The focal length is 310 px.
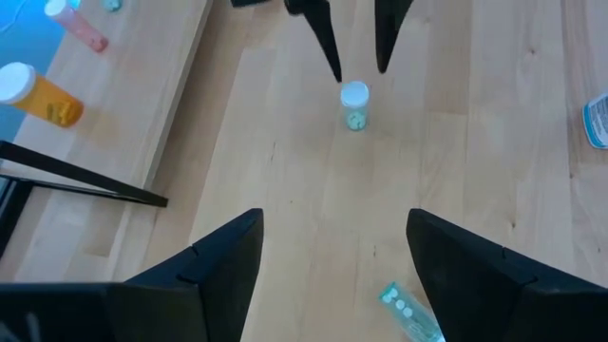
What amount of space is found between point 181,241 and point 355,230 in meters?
0.193

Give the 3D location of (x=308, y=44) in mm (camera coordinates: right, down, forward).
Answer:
(2, -168, 396)

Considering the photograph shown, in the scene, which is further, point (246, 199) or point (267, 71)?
point (267, 71)

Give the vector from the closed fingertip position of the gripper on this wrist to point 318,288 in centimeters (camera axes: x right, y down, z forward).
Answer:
(0.2, 9.4, 19.5)

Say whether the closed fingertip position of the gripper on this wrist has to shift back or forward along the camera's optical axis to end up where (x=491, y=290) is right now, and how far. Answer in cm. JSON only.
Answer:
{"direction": "back", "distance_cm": 4.6}

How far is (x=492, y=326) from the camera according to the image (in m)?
0.064

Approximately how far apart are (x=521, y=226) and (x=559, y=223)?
33 mm

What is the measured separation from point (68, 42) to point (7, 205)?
0.732 ft

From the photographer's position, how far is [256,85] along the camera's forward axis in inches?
15.34

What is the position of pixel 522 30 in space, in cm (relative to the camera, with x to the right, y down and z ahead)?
(24.9, -16.6, 35.1)

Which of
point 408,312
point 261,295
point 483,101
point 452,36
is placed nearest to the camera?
point 408,312

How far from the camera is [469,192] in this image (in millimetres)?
307

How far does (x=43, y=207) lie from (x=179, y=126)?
0.201m

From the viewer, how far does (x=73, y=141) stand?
35.5 centimetres

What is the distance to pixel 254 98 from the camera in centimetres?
38.4

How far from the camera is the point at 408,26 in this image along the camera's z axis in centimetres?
37.8

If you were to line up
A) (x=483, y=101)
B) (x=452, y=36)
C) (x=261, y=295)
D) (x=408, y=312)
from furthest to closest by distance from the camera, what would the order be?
1. (x=452, y=36)
2. (x=483, y=101)
3. (x=261, y=295)
4. (x=408, y=312)

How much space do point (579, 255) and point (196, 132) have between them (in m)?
0.419

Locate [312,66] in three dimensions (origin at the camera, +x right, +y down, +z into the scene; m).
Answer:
(0.007, -0.134, 0.384)

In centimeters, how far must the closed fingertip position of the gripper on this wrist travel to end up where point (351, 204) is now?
21.8

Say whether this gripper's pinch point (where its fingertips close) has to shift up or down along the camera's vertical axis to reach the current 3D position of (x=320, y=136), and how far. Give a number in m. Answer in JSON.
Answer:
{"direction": "up", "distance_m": 0.063}

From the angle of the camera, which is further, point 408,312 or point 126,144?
point 126,144

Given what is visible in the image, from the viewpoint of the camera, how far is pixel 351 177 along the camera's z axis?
33.3 cm

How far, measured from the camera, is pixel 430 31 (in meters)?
0.371

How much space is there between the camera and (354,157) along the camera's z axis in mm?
339

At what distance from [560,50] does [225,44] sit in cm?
40.3

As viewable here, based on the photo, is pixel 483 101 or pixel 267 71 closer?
pixel 483 101
